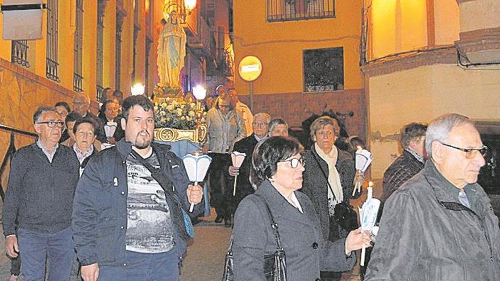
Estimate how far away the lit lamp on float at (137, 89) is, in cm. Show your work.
Endpoints: (130, 88), (144, 88)
Physical span ≈ 24.5 cm
Span in the image = 144 - 130 = 14 px
Focal length ≈ 640 px
Distance from the camera = focal length * physical span / span in the image = 640 * 24.5 / 14 = 1120.0 cm
